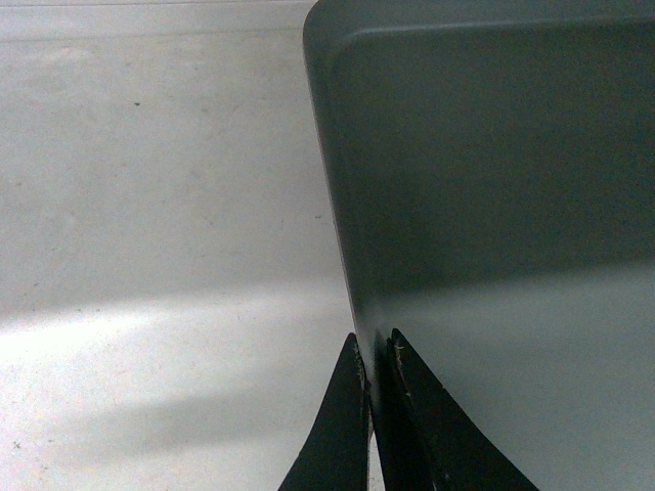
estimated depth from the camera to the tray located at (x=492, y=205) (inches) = 5.0
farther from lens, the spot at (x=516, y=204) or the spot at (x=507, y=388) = spot at (x=516, y=204)
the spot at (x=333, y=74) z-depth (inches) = 6.0
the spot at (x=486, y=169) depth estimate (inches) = 5.3
